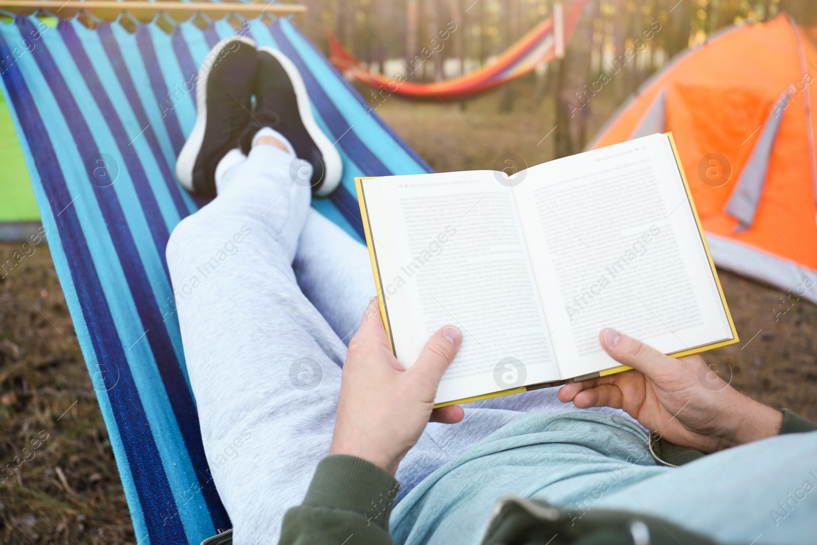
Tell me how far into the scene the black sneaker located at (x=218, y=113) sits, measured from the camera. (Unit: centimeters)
approx. 89.0 cm
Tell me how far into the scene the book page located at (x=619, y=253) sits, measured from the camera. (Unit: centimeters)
approx. 48.4 cm
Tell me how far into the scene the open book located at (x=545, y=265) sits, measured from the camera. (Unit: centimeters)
approx. 49.0 cm
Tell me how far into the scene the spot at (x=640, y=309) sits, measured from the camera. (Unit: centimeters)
approx. 48.3 cm
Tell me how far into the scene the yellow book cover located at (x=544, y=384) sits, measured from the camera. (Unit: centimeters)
approx. 47.1 cm
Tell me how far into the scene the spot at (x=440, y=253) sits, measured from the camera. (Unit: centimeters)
approx. 47.3 cm
